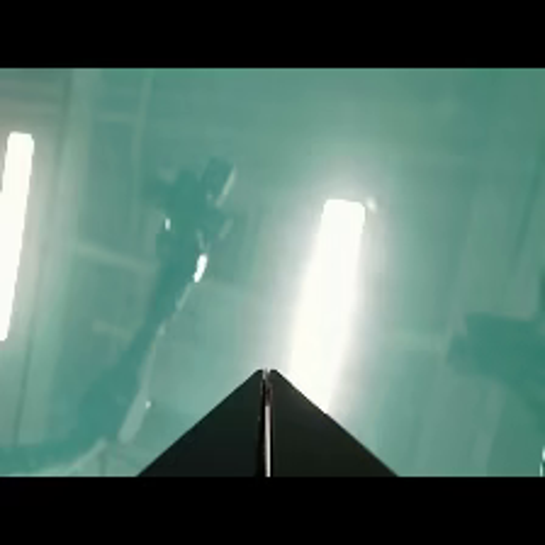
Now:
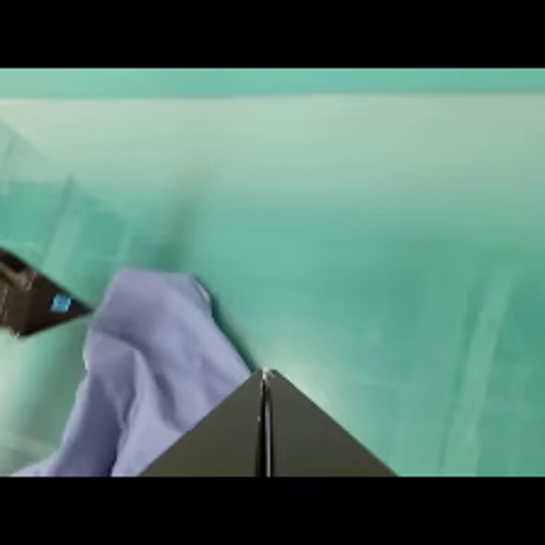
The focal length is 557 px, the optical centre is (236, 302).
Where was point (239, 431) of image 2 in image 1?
on the gripper
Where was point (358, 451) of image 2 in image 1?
on the gripper
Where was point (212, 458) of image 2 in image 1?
on the gripper
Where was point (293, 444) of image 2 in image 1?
on the gripper
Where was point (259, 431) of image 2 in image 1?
on the gripper
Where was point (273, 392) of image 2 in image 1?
on the gripper
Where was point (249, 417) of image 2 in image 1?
on the gripper
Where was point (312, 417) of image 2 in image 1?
on the gripper
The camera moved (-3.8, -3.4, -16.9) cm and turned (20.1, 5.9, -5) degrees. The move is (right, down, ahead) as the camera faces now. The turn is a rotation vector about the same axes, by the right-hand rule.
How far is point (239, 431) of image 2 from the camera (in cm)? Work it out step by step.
In image 1: it moves with the camera, so can't triangulate
Estimated depth ≈ 12.3 cm
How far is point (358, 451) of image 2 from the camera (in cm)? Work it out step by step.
In image 1: it moves with the camera, so can't triangulate
Estimated depth ≈ 11.6 cm
